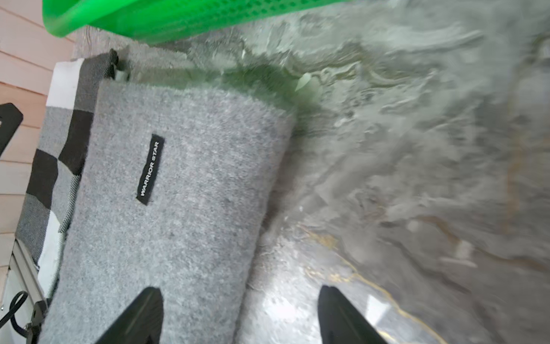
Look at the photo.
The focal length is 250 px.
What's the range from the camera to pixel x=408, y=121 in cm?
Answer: 14.2 cm
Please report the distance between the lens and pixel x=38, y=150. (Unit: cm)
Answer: 38.8 cm
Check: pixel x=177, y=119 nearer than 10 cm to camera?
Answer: nope
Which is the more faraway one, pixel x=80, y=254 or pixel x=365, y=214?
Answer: pixel x=80, y=254
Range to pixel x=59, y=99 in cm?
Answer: 36.6 cm
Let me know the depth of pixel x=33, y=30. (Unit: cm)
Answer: 39.9 cm
